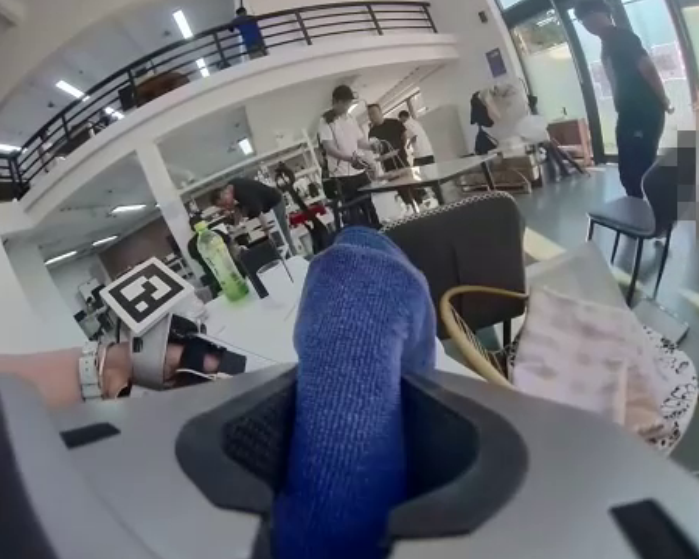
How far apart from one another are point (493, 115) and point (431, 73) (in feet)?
6.261

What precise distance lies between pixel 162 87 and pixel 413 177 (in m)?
3.943

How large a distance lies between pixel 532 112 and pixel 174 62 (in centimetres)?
541.2

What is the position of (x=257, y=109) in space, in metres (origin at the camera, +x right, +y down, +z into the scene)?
(-1.476, -2.633, 2.956)

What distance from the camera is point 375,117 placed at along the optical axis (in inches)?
89.15

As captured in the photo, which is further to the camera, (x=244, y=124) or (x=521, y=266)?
(x=244, y=124)

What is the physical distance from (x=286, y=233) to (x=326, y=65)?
2486 mm

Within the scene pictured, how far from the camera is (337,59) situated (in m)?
2.491

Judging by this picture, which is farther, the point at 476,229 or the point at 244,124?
the point at 244,124

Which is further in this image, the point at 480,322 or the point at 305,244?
the point at 305,244

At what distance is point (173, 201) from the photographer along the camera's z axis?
8.315 ft

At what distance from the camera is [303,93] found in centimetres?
308.1

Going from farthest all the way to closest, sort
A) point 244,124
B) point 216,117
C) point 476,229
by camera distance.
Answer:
point 244,124, point 216,117, point 476,229

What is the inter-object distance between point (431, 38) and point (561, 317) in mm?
4790

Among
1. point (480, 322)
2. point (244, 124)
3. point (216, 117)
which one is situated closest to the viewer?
point (480, 322)

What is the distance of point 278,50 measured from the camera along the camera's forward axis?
240.7 centimetres

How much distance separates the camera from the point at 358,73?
9.373ft

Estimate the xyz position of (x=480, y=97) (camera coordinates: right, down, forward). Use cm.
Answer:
(215.4, -289.7, 280.4)

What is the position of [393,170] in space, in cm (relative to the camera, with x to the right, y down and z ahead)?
(39.8, -97.1, 191.9)

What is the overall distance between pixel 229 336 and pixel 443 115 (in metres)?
5.044

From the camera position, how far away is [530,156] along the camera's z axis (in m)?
2.155

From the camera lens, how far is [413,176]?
161.2cm

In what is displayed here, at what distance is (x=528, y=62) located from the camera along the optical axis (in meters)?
2.075
